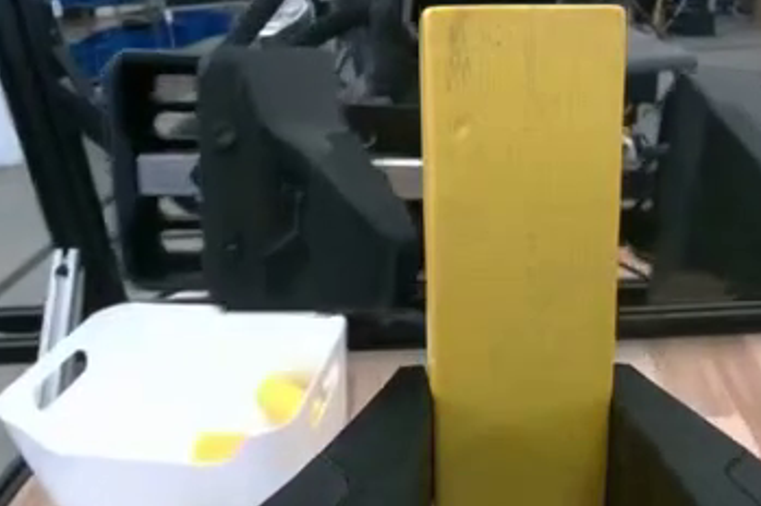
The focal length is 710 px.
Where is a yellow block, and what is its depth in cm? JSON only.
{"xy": [522, 64], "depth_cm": 8.3}
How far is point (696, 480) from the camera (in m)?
0.068
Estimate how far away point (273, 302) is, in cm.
15.3
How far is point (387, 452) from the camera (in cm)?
7.5
